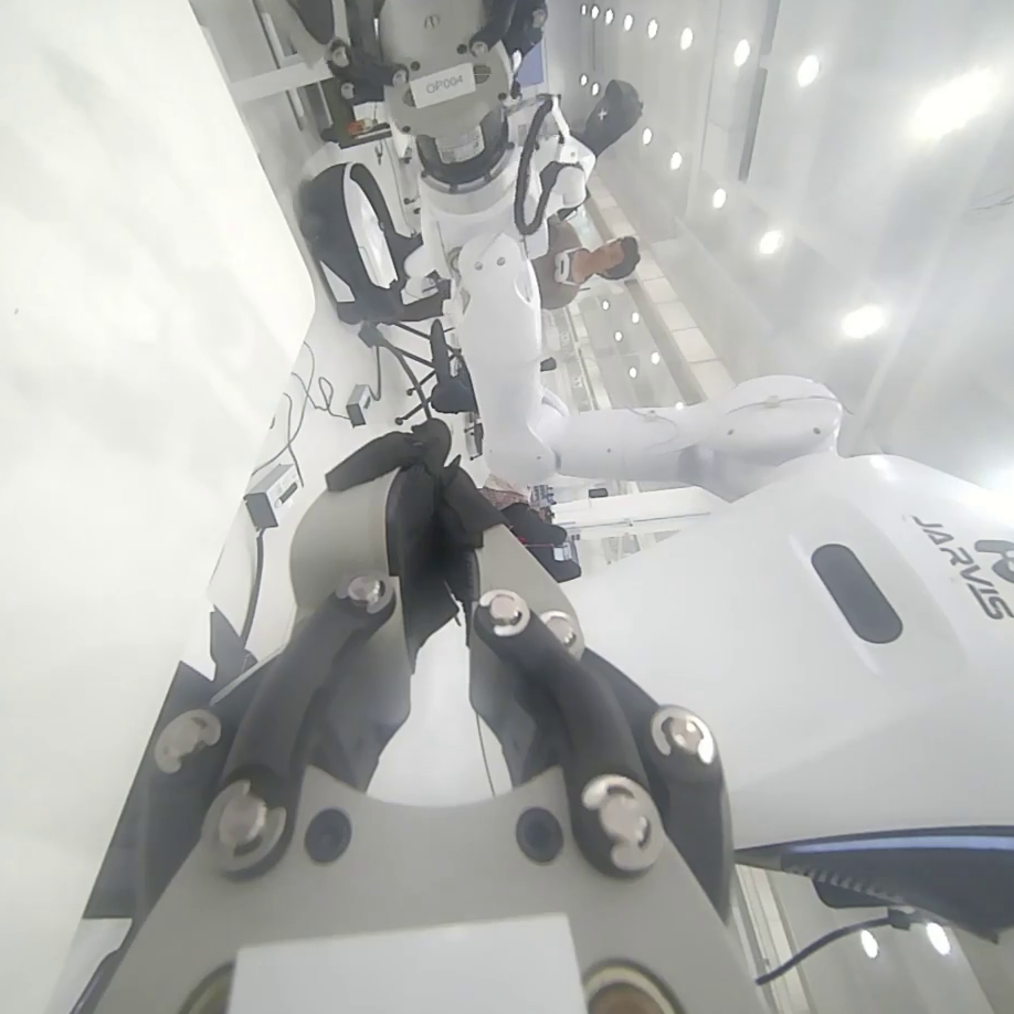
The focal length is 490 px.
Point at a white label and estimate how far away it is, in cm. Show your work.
Pixel: (486, 996)
Edge pixels: (232, 993), (582, 993)
Apparent size = 582 - 232 = 350 px
Actual size ≈ 3.4 cm
Distance from the camera = focal length × actual size / apparent size = 490 × 3.4 / 350 = 4.8 cm
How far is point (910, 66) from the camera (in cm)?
356.6
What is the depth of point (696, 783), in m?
0.069
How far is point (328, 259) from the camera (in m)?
2.286
